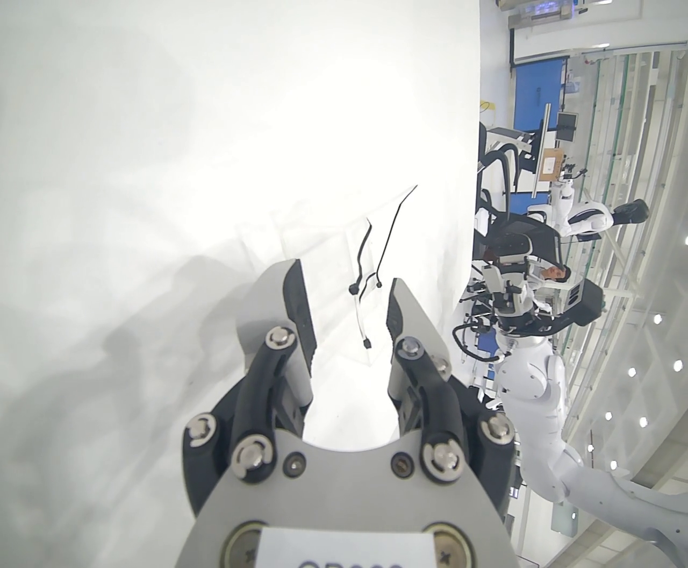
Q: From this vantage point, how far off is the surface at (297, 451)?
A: 6.0 cm.
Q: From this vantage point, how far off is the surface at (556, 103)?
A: 381.7 cm.
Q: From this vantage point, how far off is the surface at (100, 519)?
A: 8.7 cm.
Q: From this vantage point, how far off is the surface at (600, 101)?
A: 363.0 cm.
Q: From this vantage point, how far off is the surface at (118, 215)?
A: 8.6 cm.
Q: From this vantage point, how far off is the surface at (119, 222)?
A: 8.7 cm.
